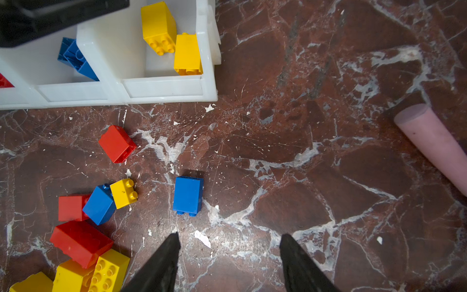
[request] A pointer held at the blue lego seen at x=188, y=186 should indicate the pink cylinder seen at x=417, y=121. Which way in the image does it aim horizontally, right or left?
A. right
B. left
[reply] A
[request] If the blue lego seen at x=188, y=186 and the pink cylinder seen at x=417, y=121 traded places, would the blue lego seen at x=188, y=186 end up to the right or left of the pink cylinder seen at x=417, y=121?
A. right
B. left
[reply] A
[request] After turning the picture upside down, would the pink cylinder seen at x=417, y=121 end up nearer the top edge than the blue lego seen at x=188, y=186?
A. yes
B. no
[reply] B
